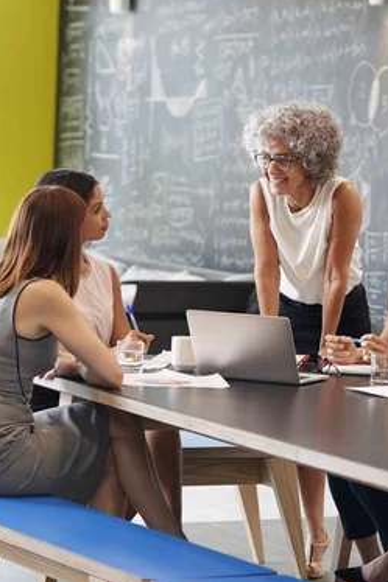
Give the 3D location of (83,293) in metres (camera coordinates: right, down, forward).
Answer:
(-0.33, 0.01, 4.87)

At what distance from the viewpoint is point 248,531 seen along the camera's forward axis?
5.41m

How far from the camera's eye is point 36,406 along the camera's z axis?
15.9 ft

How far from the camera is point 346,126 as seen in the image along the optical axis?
8.60m

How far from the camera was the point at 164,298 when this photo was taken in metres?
8.85

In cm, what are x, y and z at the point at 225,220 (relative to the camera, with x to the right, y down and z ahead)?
(19, -44, 999)

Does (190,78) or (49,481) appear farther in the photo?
(190,78)

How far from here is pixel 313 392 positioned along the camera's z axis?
4121mm

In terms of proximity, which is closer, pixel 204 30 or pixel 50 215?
pixel 50 215

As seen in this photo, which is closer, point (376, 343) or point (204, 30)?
point (376, 343)

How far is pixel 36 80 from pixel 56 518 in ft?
27.9

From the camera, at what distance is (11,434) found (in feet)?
13.5

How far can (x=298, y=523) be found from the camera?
499 centimetres

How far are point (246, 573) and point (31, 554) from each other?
0.64m

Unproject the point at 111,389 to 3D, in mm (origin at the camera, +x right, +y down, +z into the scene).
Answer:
(-209, 250, 4091)

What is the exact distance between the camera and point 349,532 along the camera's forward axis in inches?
189

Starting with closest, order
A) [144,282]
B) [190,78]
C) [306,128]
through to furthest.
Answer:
[306,128]
[144,282]
[190,78]

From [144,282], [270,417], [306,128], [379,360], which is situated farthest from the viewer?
[144,282]

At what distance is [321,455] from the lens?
3.15 metres

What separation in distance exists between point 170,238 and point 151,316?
1902 millimetres

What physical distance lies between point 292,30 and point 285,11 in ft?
0.46

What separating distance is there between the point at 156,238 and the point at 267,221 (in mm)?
5492

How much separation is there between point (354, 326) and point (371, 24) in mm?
3271
